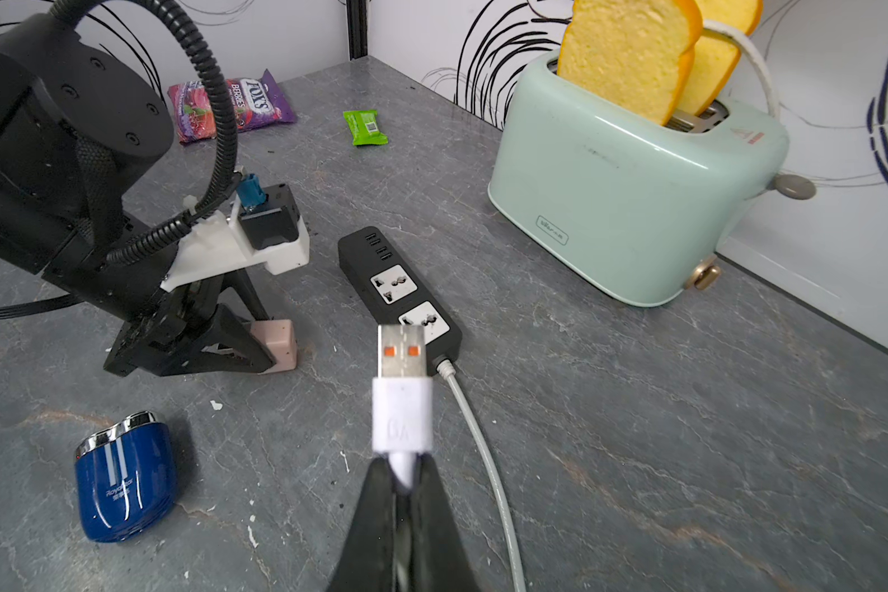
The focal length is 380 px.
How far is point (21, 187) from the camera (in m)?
0.177
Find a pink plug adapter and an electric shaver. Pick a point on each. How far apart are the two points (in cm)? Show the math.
Pink plug adapter: pixel (279, 344), depth ≈ 30.5 cm
Electric shaver: pixel (125, 487), depth ≈ 24.3 cm
Gap in the image plane ≈ 10.8 cm
Depth gap = 30.5 - 24.3 = 6.2 cm
Total distance = √(gap in the image plane² + depth gap²) = √(10.8² + 6.2²) = 12.5 cm
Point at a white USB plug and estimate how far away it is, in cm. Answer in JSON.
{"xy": [401, 385], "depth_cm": 8.9}
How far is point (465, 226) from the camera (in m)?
0.457
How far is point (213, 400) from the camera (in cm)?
31.2
